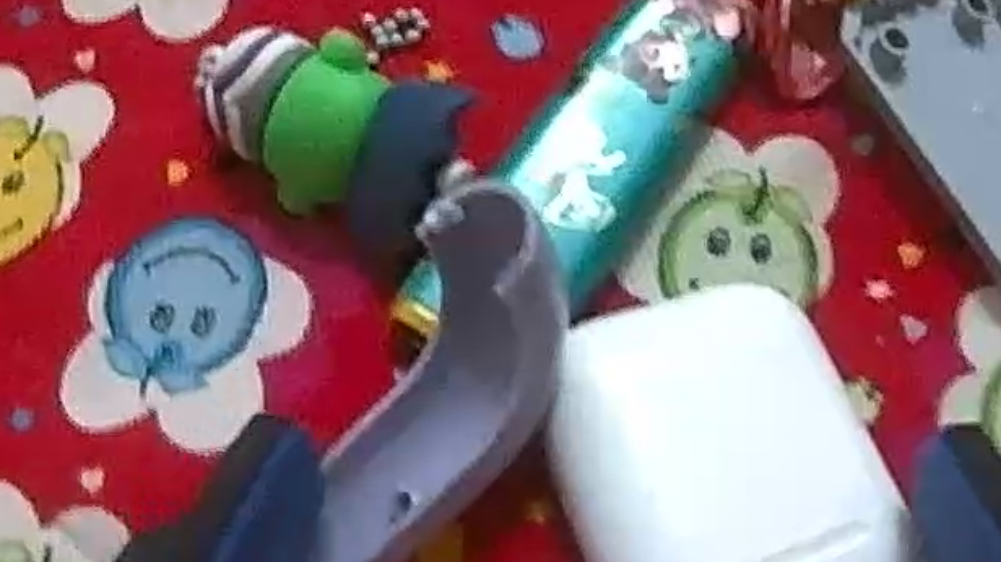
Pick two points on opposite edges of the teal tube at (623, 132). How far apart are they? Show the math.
Physical span: about 2.1 cm
Edges: (568, 92), (676, 170)
Apparent span = sqrt((676 - 568)^2 + (170 - 92)^2) = 133 px
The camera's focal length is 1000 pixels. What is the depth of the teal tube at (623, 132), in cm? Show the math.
Depth = focal length * physical span / apparent span = 1000 * 2.1 / 133 = 15.8 cm
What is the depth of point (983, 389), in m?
0.150
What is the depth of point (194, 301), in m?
0.141
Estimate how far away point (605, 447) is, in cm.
12.6
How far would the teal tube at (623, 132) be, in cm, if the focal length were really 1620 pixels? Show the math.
Depth = focal length * physical span / apparent span = 1620 * 2.1 / 133 = 25.6 cm
